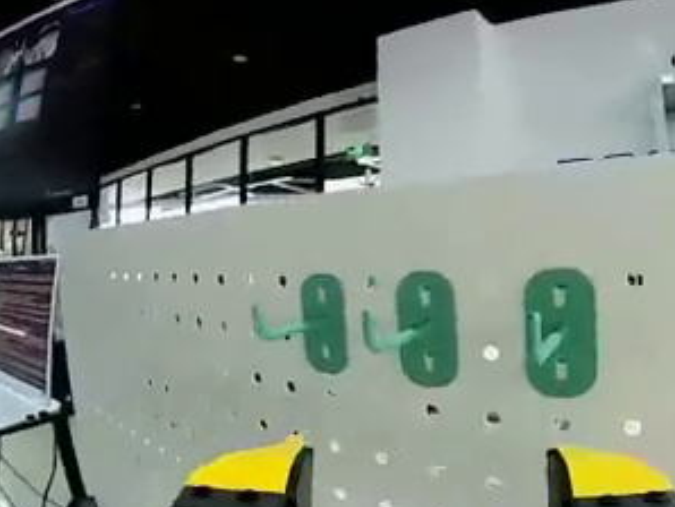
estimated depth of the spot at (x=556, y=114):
240.0 centimeters.
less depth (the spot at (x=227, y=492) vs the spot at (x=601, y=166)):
The spot at (x=227, y=492).
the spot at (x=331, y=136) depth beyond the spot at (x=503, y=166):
152.0 centimeters.
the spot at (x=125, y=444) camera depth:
37.3 centimeters.
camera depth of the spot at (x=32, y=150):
62.6 centimeters.
